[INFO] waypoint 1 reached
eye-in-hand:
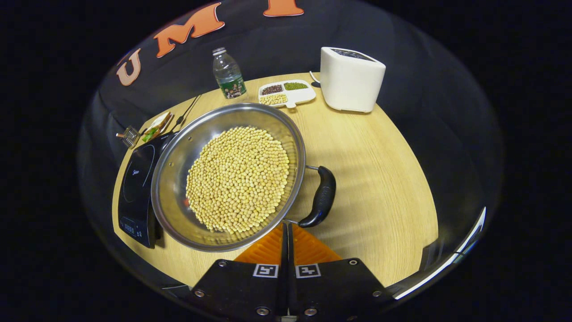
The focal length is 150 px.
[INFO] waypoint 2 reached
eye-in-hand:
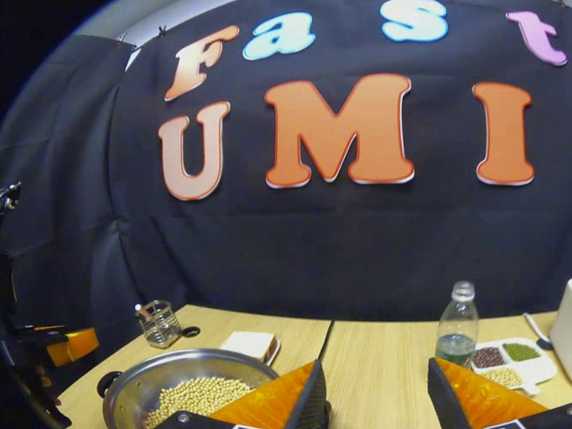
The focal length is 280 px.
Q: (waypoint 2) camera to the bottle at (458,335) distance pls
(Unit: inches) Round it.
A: 11 in
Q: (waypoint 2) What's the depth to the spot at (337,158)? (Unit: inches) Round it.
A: 24 in
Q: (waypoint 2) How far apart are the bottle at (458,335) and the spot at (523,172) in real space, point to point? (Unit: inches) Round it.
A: 18 in
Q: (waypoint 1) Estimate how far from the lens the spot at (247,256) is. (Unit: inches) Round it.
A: 3 in
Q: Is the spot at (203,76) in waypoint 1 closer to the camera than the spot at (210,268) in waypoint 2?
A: yes
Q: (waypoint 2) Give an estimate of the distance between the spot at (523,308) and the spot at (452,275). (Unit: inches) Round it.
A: 10 in
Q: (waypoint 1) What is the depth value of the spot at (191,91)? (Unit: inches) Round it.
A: 20 in
